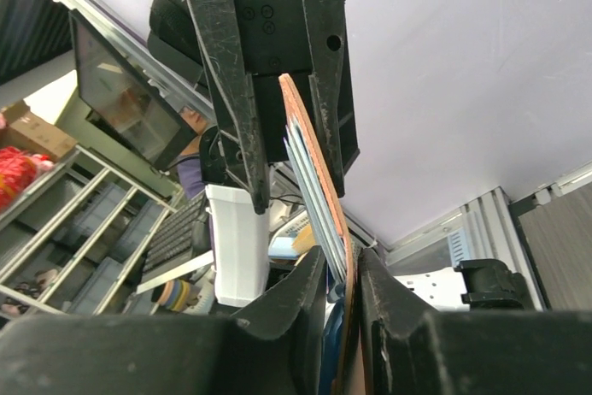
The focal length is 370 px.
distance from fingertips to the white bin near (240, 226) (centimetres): 24.4
